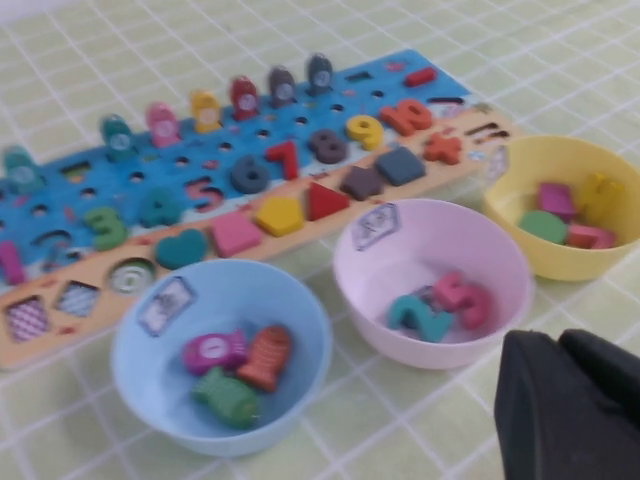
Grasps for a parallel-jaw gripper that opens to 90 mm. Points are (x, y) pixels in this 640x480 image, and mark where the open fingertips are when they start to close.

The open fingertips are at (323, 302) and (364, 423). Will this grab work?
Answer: No

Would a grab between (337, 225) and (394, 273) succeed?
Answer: Yes

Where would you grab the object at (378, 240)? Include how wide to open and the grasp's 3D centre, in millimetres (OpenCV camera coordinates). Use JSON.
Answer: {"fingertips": [[380, 313], [520, 350]], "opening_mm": 90, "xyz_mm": [82, 55, 394]}

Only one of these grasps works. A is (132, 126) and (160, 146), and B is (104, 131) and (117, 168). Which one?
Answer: B

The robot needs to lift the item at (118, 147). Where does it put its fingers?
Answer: [[90, 137], [142, 163]]

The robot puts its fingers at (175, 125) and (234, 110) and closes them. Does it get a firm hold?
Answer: No

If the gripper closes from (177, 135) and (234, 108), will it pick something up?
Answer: No

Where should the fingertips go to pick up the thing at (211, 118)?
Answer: [[174, 110], [240, 132]]

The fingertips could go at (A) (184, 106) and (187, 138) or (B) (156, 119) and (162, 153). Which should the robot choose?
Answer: B

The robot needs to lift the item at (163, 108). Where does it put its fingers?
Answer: [[142, 134], [187, 133]]

